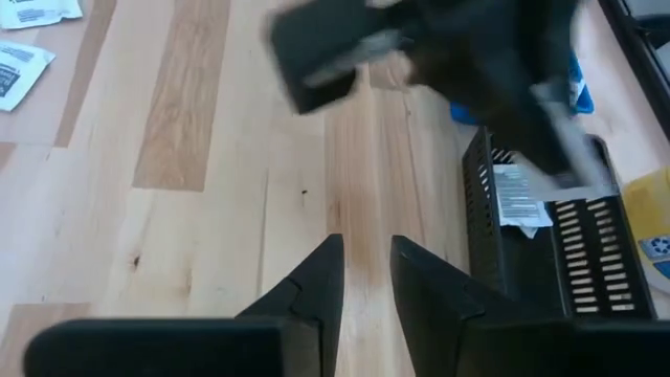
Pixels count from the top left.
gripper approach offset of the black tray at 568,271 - 13.2 centimeters.
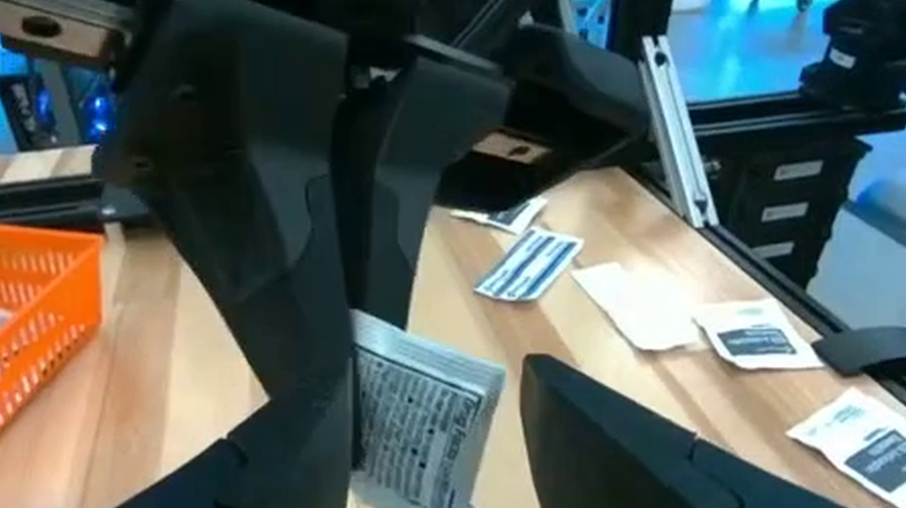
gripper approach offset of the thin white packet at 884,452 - 16.3 centimeters.
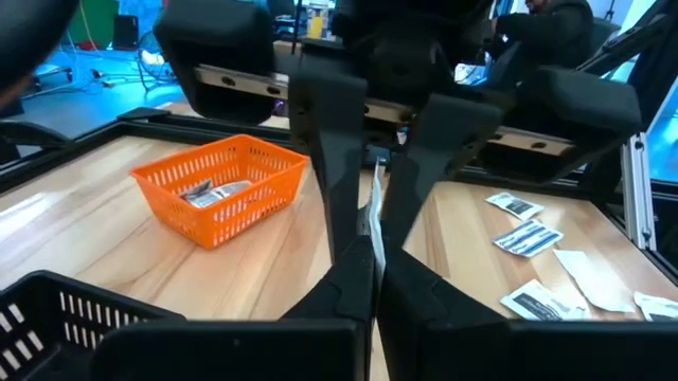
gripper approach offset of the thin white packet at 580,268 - 21.9 centimeters.
